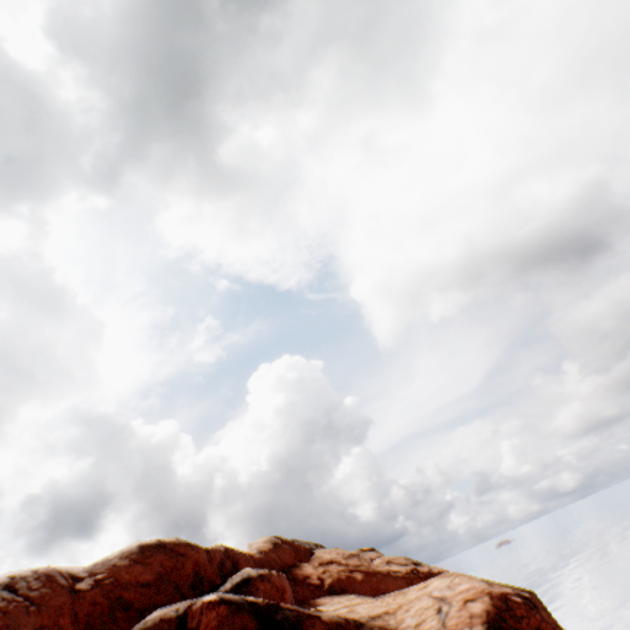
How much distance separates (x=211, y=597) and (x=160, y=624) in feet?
7.35

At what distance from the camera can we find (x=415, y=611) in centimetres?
2307

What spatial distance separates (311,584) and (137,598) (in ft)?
42.2

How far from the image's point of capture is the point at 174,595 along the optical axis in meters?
23.7

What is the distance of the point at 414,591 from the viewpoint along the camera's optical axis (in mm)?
26589

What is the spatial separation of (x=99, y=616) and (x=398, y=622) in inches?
566

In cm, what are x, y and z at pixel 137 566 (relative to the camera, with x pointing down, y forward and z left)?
(1378, 2357, 952)

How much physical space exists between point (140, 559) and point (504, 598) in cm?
1837

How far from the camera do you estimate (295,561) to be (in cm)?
3426

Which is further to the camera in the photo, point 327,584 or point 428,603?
point 327,584

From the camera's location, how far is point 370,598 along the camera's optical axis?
2959 cm

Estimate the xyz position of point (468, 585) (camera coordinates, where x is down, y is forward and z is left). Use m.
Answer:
(14.06, 23.63, -7.51)

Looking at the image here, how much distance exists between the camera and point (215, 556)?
27787 mm

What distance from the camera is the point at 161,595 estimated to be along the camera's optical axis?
23.3m

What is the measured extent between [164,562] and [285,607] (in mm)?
7423

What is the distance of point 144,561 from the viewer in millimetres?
24098

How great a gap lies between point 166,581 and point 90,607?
395 centimetres

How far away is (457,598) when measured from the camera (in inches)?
893

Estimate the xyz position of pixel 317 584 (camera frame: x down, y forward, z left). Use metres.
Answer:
(18.92, 31.20, 0.06)
